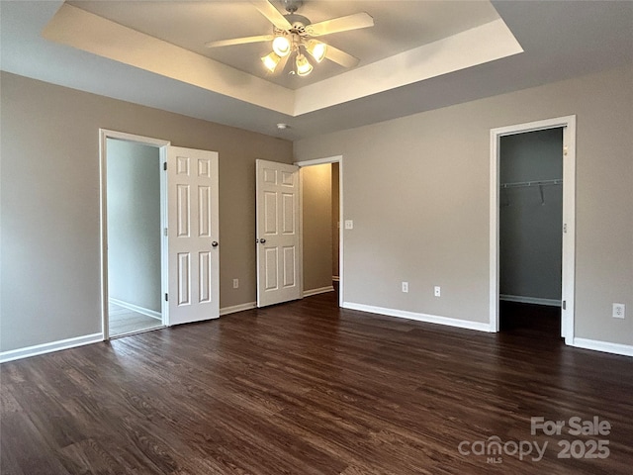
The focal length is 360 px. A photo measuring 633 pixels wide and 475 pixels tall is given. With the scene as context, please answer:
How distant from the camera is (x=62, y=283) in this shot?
11.3 ft

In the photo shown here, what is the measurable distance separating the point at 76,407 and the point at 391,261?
3522 millimetres

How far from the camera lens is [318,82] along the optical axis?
13.7 ft

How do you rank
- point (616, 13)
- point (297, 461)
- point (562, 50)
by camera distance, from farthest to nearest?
point (562, 50) → point (616, 13) → point (297, 461)

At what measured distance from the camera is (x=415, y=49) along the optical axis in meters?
3.36

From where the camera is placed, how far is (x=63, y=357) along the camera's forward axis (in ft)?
10.5

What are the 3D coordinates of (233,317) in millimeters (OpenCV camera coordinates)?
(-1067, 1029, 4664)

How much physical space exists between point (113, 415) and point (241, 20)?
2954 millimetres

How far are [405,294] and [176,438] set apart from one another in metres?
3.22

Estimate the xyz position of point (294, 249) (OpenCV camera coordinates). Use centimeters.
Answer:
(-35, 19, 563)

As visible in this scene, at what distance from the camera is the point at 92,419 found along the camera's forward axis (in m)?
2.17

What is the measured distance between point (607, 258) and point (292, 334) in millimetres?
3043

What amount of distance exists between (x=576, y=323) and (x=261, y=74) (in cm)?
401

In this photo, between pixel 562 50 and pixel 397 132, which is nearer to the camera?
pixel 562 50

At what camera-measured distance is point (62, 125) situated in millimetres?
3449

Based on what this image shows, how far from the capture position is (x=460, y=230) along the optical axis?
13.4ft

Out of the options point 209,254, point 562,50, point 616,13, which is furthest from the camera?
point 209,254

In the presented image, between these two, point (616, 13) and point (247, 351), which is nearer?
point (616, 13)

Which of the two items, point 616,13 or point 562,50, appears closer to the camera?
point 616,13

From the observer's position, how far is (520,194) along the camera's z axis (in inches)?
215

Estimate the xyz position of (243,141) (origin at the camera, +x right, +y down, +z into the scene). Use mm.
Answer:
(-1021, -1354, 5070)

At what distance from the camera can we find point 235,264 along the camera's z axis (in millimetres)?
4988

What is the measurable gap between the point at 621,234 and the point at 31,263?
5.26 m
